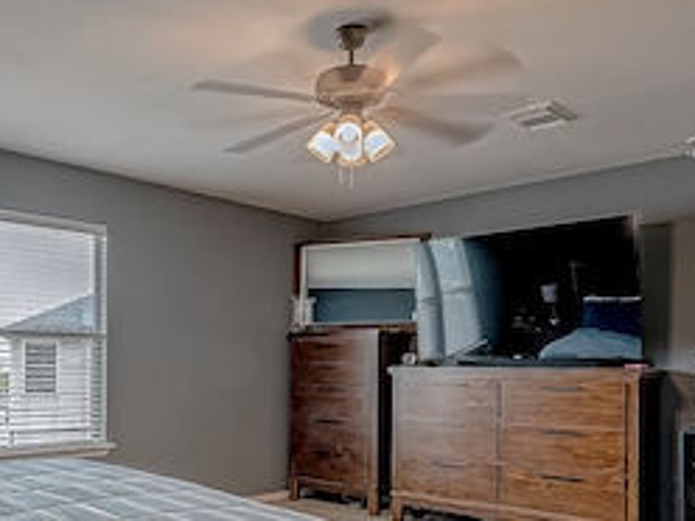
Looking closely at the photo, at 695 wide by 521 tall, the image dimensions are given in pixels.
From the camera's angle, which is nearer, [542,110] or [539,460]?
[542,110]

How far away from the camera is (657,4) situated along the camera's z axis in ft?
9.43

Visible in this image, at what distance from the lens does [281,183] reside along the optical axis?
208 inches

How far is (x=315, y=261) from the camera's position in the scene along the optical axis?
20.5ft

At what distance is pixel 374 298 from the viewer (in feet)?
19.6

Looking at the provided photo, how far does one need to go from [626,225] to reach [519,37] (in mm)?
1963

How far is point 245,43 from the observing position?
118 inches

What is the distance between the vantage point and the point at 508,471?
4832mm

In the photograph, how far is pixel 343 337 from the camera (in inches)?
229

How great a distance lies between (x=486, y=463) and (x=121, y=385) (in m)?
2.47

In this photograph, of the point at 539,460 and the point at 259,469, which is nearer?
the point at 539,460

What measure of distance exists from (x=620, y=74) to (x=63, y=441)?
3.63 meters

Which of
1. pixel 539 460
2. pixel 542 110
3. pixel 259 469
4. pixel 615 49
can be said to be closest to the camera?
pixel 615 49

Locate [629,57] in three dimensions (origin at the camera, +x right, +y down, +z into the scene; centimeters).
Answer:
(110, -79, 335)

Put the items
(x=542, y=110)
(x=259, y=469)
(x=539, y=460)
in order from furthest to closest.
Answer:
(x=259, y=469) → (x=539, y=460) → (x=542, y=110)

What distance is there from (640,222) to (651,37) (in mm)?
1843

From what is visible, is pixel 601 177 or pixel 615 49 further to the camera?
pixel 601 177

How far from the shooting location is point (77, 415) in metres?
4.59

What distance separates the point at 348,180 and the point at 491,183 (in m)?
1.03

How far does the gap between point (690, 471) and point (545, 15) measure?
3.01m

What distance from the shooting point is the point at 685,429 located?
14.7 ft

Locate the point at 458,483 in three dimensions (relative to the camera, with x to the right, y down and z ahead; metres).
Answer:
(0.72, 1.52, 5.03)

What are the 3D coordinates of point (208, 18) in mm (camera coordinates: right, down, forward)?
(-520, -857, 2777)
